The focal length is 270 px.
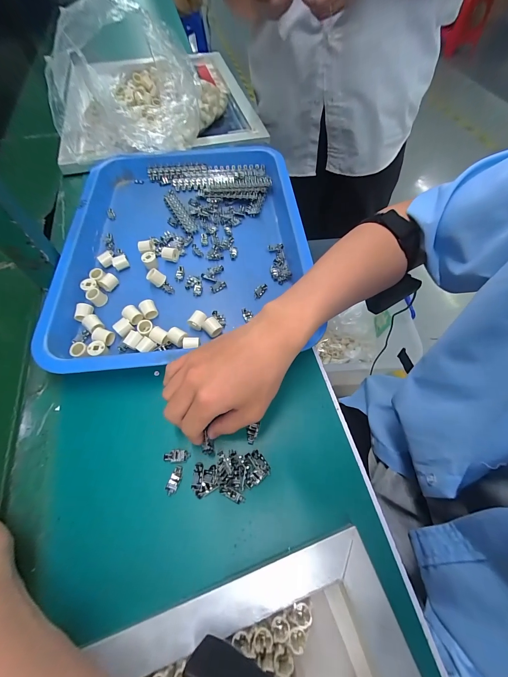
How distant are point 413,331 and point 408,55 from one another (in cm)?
59.5

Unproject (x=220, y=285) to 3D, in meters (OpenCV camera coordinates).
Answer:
(-0.046, -0.075, 0.386)

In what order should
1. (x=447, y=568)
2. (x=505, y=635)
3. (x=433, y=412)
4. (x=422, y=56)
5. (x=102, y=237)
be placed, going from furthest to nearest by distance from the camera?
(x=422, y=56)
(x=102, y=237)
(x=433, y=412)
(x=447, y=568)
(x=505, y=635)

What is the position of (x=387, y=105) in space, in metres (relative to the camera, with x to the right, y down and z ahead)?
(0.270, -0.473, 0.557)

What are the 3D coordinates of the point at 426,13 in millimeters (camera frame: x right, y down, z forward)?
(285, -538, 455)

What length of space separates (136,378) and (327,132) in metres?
0.641

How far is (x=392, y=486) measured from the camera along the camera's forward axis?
368 millimetres

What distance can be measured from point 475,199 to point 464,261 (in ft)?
0.185

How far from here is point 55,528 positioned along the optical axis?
0.258 meters

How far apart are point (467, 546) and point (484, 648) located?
60 millimetres

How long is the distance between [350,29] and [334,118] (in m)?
0.130

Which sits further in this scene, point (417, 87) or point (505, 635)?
point (417, 87)

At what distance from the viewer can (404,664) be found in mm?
202

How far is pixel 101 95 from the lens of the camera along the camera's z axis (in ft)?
1.699

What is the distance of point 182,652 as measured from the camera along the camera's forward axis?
0.203 meters

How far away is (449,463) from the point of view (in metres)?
0.272

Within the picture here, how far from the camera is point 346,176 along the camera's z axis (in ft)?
2.276

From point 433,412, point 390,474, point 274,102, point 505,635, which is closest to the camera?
point 505,635

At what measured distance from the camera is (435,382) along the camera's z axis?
0.967 ft

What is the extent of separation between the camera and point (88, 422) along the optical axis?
31.1cm

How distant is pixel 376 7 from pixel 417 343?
2.285ft

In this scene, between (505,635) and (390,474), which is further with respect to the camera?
(390,474)

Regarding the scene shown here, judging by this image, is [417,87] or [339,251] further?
[417,87]
